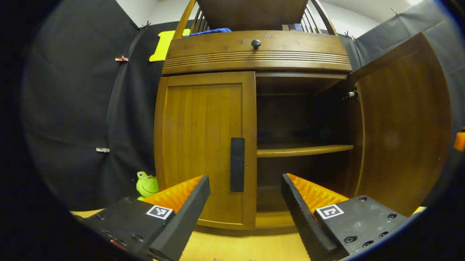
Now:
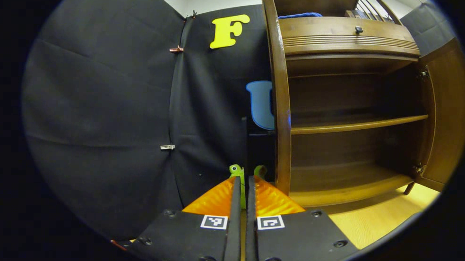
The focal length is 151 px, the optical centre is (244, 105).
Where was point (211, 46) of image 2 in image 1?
[150, 58]
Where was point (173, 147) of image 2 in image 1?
[107, 150]
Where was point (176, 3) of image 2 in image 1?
[137, 12]
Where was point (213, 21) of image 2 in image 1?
[159, 33]
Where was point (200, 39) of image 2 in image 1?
[143, 51]
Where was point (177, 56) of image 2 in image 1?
[121, 65]
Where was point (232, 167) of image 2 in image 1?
[139, 174]
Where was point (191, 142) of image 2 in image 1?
[123, 148]
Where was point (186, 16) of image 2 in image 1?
[141, 26]
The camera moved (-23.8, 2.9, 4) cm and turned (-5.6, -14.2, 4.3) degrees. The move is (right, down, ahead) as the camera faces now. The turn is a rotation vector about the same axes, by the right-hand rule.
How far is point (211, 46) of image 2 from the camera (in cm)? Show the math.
Same point in image 1: (150, 58)
Lens distortion: too large to triangulate
Estimated depth ~ 94.1 cm
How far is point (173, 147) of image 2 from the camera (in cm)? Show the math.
Same point in image 1: (107, 150)
Lens distortion: too large to triangulate
Estimated depth ~ 82.2 cm
